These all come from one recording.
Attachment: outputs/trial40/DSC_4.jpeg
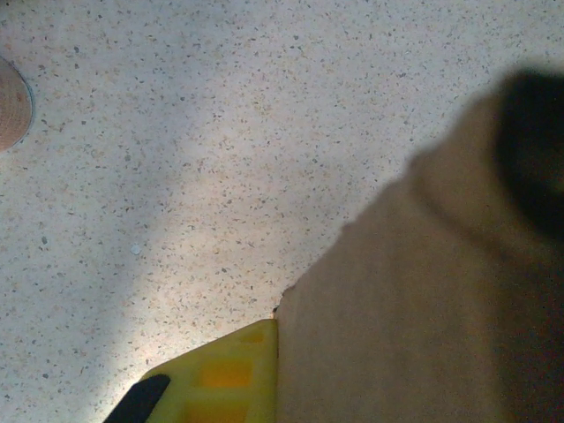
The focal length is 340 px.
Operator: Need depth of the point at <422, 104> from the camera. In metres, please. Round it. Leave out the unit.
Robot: 0.33
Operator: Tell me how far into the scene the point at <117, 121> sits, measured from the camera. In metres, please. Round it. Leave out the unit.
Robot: 0.26
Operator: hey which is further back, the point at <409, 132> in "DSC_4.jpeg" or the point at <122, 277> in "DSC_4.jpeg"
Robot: point at <409, 132> in "DSC_4.jpeg"
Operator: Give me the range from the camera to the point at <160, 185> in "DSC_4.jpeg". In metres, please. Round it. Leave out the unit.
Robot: 0.27
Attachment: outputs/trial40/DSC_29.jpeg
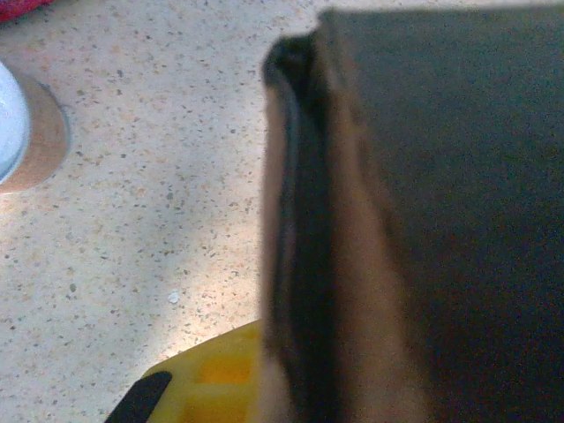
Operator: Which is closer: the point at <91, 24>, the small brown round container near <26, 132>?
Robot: small brown round container near <26, 132>
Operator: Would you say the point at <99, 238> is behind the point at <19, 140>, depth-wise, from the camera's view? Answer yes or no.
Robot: Yes
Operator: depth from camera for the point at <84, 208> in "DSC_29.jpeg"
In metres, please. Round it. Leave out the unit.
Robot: 0.22
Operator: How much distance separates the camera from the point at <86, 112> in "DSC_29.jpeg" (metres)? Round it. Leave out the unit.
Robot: 0.21
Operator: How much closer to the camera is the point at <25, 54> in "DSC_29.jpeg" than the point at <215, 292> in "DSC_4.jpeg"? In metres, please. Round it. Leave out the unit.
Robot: 0.09
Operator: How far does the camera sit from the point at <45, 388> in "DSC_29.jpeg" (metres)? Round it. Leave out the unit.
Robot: 0.22
